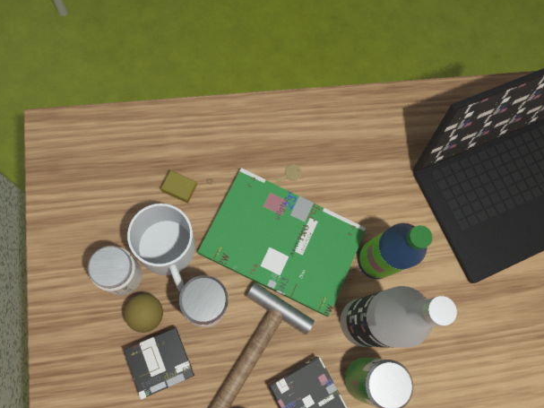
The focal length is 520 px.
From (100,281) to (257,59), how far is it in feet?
4.155

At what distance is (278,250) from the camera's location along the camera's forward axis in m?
0.834

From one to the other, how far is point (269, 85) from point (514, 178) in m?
1.037

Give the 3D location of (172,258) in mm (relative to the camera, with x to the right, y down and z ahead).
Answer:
(-158, 87, 826)

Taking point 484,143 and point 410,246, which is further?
point 484,143

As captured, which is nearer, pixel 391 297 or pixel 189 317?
pixel 391 297

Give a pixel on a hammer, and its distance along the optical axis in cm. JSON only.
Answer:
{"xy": [257, 344], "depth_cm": 78.5}

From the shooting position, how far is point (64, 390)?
2.505ft

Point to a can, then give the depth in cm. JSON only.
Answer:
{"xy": [203, 300], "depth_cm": 69.9}

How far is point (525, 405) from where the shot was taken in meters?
0.830

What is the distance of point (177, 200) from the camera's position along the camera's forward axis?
85.5 centimetres

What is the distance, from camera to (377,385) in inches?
27.36

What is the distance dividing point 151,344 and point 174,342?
0.107 feet

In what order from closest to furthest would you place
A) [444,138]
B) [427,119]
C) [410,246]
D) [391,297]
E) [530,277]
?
[391,297] < [410,246] < [444,138] < [530,277] < [427,119]

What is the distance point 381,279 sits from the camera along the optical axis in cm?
85.8

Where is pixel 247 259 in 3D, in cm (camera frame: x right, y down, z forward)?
(-3.8, 8.8, 82.5)

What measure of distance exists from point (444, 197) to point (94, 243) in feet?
1.918

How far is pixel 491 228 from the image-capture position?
88.9cm

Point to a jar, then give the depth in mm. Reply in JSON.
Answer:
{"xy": [115, 270], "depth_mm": 716}

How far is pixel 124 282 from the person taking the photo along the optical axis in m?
0.723
